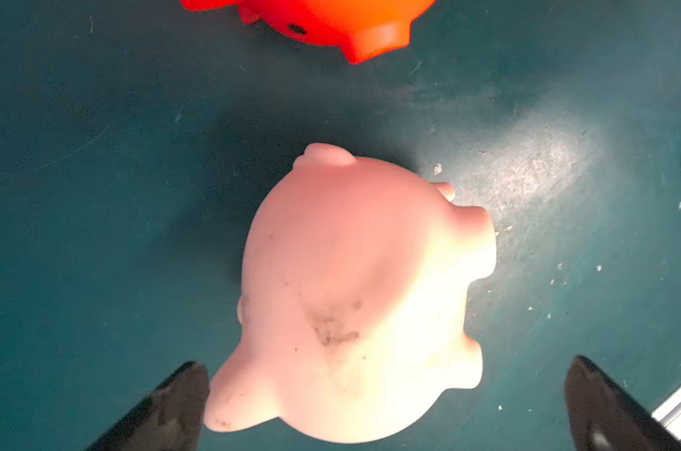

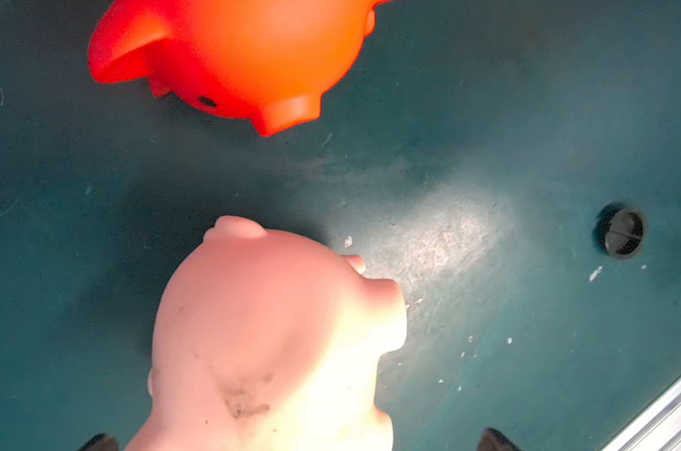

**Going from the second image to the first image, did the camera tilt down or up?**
down

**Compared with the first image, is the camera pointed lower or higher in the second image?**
higher

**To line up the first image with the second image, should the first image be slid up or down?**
down

